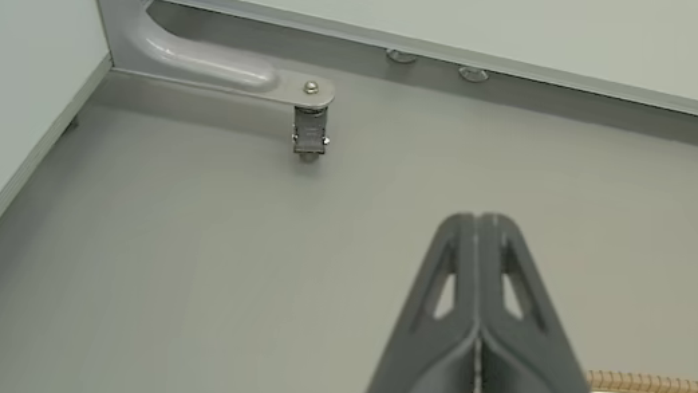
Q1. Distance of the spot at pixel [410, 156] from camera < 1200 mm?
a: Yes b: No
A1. a

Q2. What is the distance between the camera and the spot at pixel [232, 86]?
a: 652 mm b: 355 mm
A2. a

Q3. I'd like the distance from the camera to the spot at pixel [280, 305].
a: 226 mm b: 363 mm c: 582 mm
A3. c

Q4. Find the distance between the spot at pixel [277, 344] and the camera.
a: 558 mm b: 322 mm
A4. a

